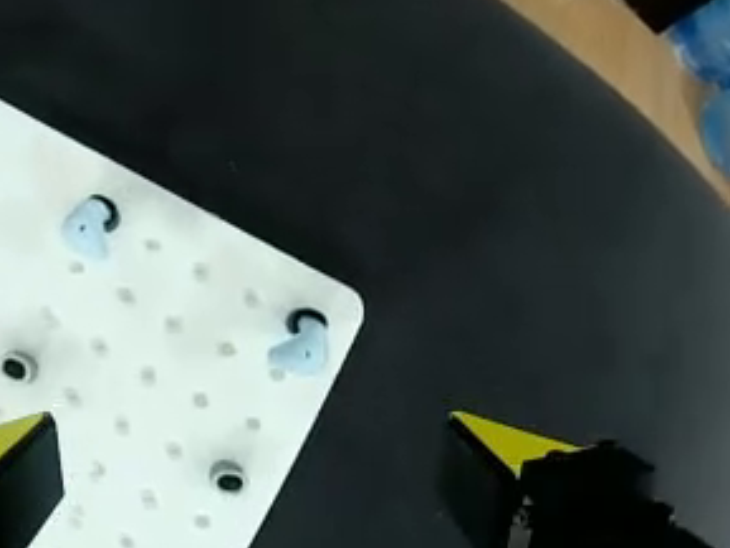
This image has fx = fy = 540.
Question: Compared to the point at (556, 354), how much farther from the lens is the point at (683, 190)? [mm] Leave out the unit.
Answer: 52

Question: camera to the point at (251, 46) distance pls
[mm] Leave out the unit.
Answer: 204

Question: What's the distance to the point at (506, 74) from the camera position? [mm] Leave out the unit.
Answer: 248

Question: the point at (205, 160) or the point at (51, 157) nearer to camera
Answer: point at (51, 157)

